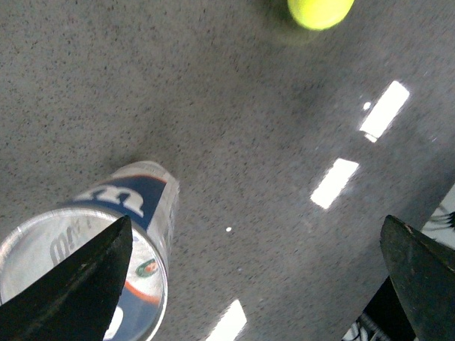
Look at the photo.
- left or right to line up w/ the tennis ball?
- Right
- How far ahead of the fingertips, along the gripper's axis, is the tennis ball in cm?
- 23.1 cm
